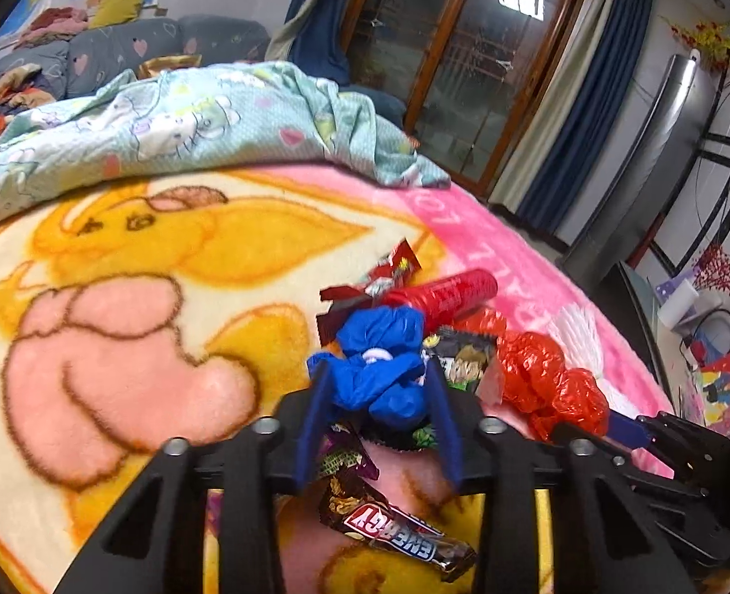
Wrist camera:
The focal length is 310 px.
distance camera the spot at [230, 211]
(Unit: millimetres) About 240 mm.
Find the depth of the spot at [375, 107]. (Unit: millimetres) About 1648 mm.
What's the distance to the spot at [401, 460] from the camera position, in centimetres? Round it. About 13 cm.
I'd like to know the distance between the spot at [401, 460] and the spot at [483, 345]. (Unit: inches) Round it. About 3 in.
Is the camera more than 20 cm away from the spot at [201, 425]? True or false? False.
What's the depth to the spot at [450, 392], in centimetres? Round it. About 9 cm.
